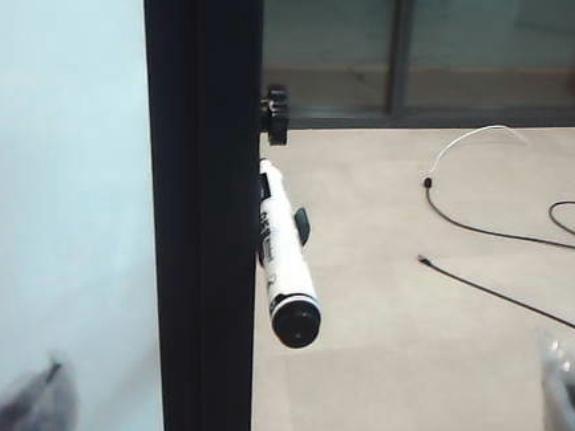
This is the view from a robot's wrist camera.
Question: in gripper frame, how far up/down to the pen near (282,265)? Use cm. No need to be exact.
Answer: 6 cm down

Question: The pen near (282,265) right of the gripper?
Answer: no

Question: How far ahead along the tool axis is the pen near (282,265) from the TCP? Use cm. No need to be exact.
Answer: around 9 cm

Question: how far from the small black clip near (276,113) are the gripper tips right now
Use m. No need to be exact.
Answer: around 0.13 m

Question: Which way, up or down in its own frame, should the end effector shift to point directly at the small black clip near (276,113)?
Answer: down

